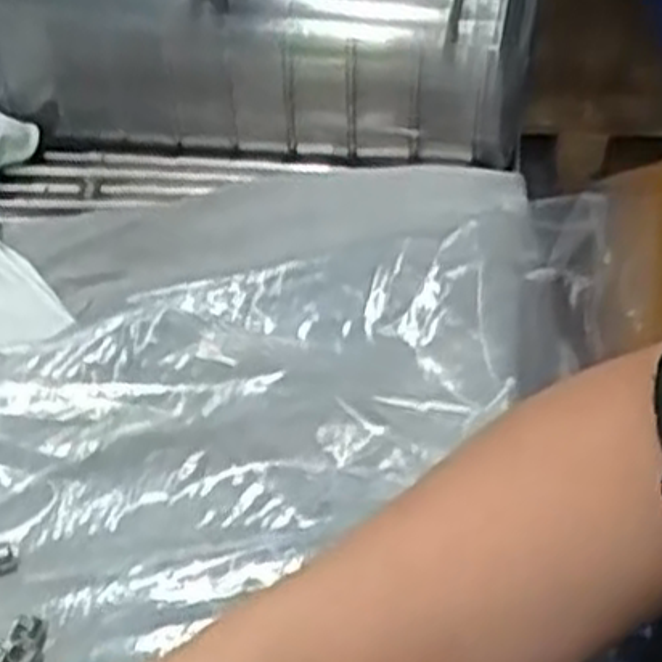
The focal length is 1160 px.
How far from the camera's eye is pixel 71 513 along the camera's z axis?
1.406 feet

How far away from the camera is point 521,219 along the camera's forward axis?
49.8cm

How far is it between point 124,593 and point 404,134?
0.26m

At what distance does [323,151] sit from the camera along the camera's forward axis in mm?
563

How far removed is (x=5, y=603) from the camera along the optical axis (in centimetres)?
40.5

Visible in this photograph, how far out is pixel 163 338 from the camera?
1.517 feet

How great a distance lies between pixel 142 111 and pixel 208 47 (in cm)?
5.6

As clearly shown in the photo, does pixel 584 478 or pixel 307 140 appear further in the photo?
pixel 307 140

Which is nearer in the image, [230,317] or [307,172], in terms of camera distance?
[230,317]

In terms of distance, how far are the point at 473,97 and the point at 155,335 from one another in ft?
0.61

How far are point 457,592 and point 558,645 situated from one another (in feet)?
0.14

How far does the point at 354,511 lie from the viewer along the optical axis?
42.1 cm

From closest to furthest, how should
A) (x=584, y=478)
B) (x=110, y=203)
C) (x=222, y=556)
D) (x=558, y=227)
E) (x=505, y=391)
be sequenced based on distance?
(x=584, y=478), (x=222, y=556), (x=505, y=391), (x=558, y=227), (x=110, y=203)

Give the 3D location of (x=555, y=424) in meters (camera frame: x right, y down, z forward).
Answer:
(0.071, 0.030, 0.378)

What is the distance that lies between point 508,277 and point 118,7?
0.22m

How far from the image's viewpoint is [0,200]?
56.4 cm

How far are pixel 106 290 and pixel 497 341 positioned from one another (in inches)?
6.67

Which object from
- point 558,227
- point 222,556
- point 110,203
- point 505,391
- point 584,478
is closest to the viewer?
point 584,478

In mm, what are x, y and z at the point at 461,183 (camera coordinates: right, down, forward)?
(58, -65, 532)

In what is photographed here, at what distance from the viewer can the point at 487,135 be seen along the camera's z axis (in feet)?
1.79

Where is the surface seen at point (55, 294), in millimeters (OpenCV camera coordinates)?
(-122, -16, 509)

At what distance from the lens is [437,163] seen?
1.761 feet

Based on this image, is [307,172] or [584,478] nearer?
[584,478]
